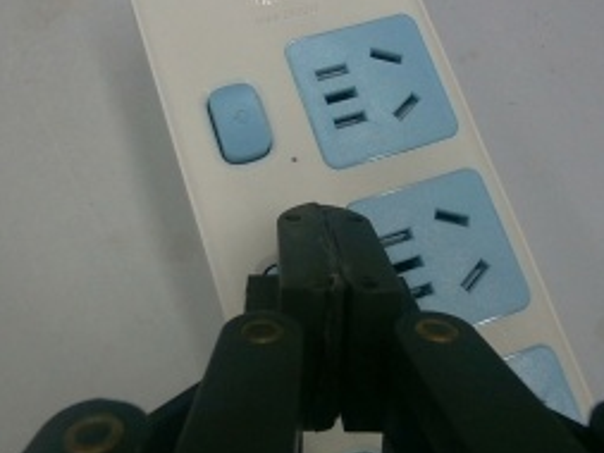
Relative to the camera, point x=251, y=211 sits at a depth of 11.3 cm.
Relative to the camera, point x=48, y=313 sits at a depth of 13.0 cm.
Relative to the camera, point x=8, y=58 sits at a depth of 14.3 cm.
Relative to the camera, point x=273, y=153 sits at a depth of 11.6 cm.
Relative to the camera, point x=500, y=149 sits at a depth of 15.5 cm.
Relative to the camera, point x=430, y=261 sits at a depth of 11.5 cm.
The distance from point x=48, y=313 to point x=251, y=211 is 6.2 cm.
From the look of it, point x=175, y=303 is 13.4 cm from the camera.
